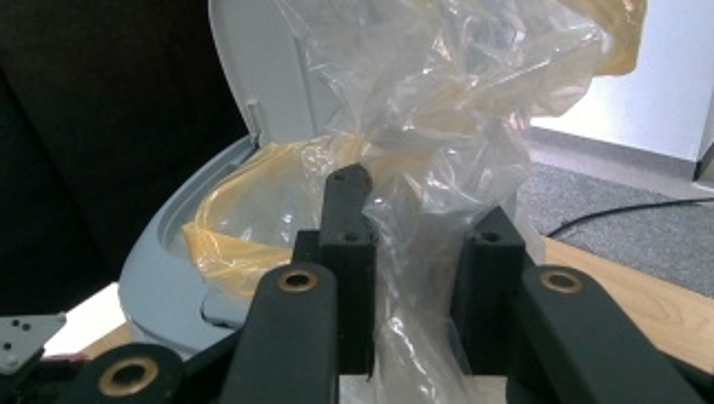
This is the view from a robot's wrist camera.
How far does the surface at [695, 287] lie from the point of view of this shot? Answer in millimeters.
1250 millimeters
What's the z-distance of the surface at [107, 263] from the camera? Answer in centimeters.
131.0 centimeters
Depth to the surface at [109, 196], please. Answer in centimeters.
125.4 centimeters
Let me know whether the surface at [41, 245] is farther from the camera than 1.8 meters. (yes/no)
No
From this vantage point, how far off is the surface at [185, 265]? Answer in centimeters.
22.1 centimeters
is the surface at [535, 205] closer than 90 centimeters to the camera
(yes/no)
No
